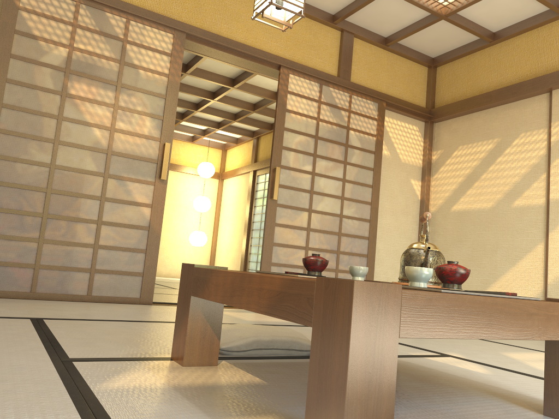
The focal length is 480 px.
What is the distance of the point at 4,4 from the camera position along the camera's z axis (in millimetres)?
3385

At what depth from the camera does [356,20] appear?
197 inches

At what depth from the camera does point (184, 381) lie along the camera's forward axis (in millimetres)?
1450

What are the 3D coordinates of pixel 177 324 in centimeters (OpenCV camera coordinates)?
(-37, 42, 175)

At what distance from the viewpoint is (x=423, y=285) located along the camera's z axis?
129 centimetres

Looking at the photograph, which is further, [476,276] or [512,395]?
[476,276]

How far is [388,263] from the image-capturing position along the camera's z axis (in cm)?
522

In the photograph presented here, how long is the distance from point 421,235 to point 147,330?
1405 millimetres

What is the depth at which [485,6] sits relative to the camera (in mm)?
4556

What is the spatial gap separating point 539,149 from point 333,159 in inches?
74.8

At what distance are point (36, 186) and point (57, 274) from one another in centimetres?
64

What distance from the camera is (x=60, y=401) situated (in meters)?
1.15

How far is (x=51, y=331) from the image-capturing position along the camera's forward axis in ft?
6.93

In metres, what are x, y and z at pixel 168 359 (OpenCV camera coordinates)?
(-0.40, 0.54, 1.76)

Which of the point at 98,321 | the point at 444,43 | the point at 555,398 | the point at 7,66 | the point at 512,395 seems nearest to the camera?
the point at 555,398

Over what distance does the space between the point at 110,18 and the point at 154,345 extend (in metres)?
2.81

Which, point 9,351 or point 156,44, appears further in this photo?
point 156,44

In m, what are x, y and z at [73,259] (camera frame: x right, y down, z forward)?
(-1.50, 0.37, 3.52)

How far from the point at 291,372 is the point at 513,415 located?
711mm

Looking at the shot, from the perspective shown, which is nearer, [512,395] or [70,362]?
[70,362]

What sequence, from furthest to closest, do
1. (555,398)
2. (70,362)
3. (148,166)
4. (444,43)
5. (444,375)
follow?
1. (444,43)
2. (148,166)
3. (444,375)
4. (70,362)
5. (555,398)

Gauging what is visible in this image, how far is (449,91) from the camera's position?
5481mm

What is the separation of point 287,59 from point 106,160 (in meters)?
2.05
